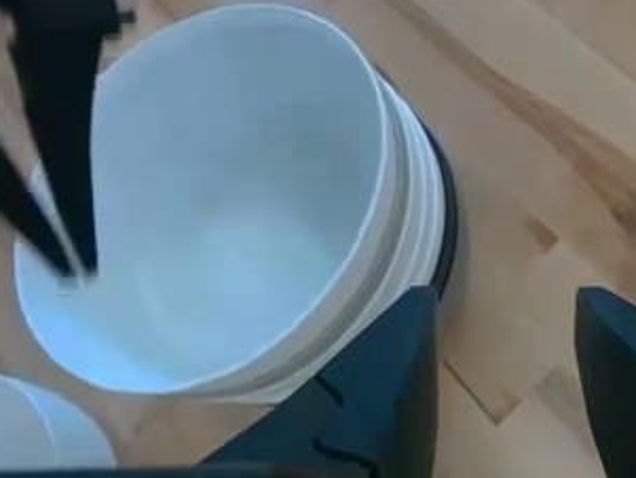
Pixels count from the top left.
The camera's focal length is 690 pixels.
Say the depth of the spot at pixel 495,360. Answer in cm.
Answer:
34 cm from the camera.
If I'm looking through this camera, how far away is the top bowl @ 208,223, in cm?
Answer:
Roughly 35 cm.
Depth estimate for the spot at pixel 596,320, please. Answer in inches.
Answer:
It's about 4 in away.
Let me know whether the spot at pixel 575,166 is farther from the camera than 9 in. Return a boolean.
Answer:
True
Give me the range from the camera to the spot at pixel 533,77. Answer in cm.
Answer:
Roughly 37 cm from the viewpoint.
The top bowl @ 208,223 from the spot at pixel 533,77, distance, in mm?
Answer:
Somewhere around 191 mm.
